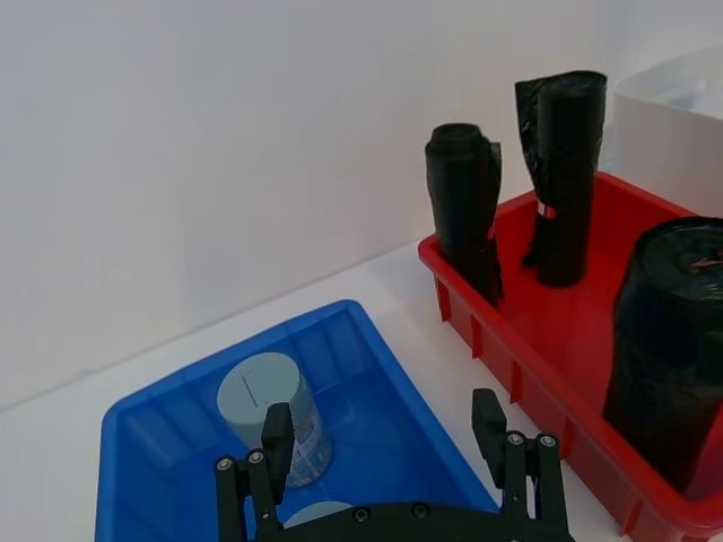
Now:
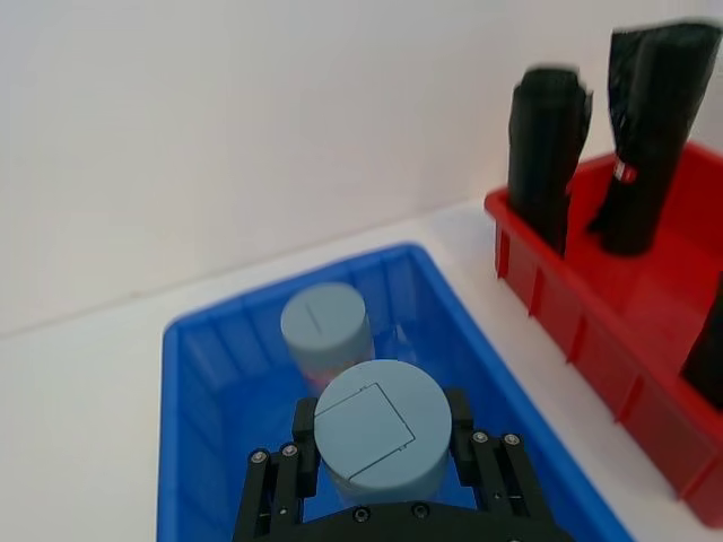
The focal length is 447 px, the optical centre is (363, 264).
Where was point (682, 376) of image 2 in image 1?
[604, 416]
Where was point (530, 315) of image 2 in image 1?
[474, 357]
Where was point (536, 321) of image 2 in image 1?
[480, 362]
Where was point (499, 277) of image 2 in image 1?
[444, 320]
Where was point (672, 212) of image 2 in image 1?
[601, 239]
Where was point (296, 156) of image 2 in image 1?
[235, 221]
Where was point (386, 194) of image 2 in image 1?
[331, 246]
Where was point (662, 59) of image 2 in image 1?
[558, 108]
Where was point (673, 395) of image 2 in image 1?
[595, 435]
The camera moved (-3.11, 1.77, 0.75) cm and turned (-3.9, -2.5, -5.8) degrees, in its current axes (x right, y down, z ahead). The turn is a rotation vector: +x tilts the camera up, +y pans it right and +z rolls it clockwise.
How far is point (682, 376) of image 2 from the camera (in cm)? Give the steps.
Same point in image 1: (604, 416)
Lens distortion: small
With the camera's turn undone = (604, 416) rotated by (3.9, 2.5, 5.8) degrees = (609, 410)
Shift in x = 609 − 682 = -73 px
Pixels from centre = 609 − 363 = 246 px
Depth = (focal length × move right − pixels from centre × move ahead) / shift = (447 × (-3.11) − 246 × 0.75) / (-73) = (-1390.17 − 184.5) / (-73) = -1574.67 / (-73) = 21.6 cm
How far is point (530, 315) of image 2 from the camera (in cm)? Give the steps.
Same point in image 1: (474, 357)
Lens distortion: small
With the camera's turn undone = (474, 357) rotated by (3.9, 2.5, 5.8) degrees = (485, 338)
Shift in x = 485 − 530 = -45 px
Pixels from centre = 485 − 363 = 122 px
Depth = (focal length × move right − pixels from centre × move ahead) / shift = (447 × (-3.11) − 122 × 0.75) / (-45) = (-1390.17 − 91.5) / (-45) = -1481.67 / (-45) = 32.9 cm
